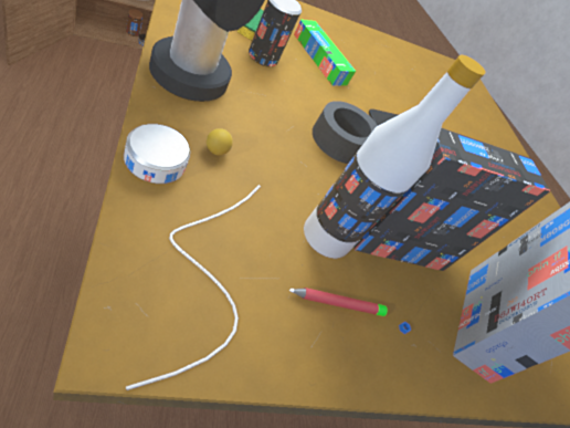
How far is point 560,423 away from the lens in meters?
0.598

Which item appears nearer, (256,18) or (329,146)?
(329,146)

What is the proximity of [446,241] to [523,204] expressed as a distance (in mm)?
109

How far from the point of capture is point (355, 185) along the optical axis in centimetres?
51.8

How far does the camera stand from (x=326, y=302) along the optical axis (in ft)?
1.796

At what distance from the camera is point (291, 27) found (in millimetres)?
791

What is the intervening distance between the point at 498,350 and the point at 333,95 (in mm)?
559

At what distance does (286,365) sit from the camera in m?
0.483

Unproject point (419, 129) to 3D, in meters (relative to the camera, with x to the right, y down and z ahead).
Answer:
(0.142, -0.089, 0.458)

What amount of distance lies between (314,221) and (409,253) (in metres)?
0.161

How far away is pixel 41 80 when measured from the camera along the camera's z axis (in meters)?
1.831

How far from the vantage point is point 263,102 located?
772 millimetres

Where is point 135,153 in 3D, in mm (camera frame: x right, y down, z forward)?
(-192, -78, 532)

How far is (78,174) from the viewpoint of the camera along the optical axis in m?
1.621

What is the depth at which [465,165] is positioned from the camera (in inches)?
19.85

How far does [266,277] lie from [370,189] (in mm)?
169

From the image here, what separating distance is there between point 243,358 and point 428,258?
0.336 meters

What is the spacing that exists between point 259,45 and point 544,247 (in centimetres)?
58.7

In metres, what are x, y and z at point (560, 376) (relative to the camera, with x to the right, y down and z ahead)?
(0.403, 0.238, 0.652)
